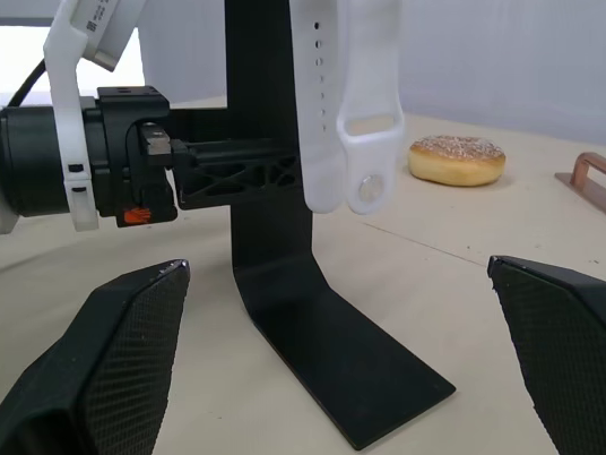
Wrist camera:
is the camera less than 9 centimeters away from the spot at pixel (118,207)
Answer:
nope
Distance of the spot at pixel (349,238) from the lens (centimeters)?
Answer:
About 32.5 centimeters.
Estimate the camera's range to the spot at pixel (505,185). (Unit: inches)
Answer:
Its depth is about 17.3 inches.
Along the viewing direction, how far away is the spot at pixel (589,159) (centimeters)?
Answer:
Approximately 41.1 centimeters.
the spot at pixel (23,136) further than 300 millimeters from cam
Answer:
nope
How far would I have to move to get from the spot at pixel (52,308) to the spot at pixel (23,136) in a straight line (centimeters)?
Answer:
Close to 11.1 centimeters.
